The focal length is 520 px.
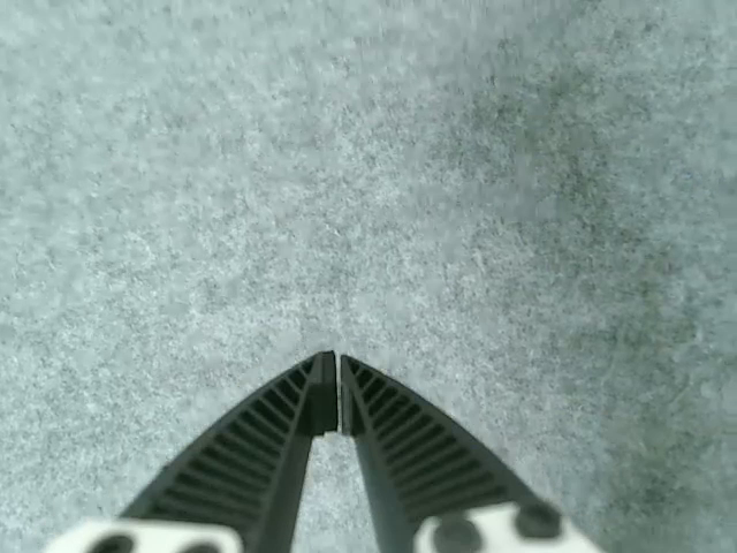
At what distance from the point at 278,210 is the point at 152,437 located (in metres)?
0.15

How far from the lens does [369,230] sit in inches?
10.95

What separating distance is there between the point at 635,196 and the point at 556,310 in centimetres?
6.8

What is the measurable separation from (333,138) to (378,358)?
0.397 feet

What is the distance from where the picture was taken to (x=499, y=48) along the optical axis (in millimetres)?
269

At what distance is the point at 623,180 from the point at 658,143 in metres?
0.02

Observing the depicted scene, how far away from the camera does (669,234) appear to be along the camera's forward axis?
0.844 ft

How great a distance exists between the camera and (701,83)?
0.26 metres

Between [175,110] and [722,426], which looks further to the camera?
[175,110]

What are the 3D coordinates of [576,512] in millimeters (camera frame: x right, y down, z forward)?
(107, 119, 265)

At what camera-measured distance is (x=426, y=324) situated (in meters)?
0.27

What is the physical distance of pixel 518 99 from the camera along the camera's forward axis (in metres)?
0.27

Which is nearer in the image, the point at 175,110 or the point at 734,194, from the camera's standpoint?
the point at 734,194

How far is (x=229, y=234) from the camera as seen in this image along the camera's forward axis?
11.38 inches

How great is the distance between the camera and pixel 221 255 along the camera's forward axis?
290 millimetres

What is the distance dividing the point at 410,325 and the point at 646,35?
18.7cm

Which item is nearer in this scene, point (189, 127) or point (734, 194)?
point (734, 194)

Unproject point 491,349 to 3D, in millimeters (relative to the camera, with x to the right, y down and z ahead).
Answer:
(65, 37, 270)

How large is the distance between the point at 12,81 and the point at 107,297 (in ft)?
0.47

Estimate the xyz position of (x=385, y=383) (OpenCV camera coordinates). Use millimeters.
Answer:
(4, 23, 116)

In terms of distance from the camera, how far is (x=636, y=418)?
26.0 centimetres
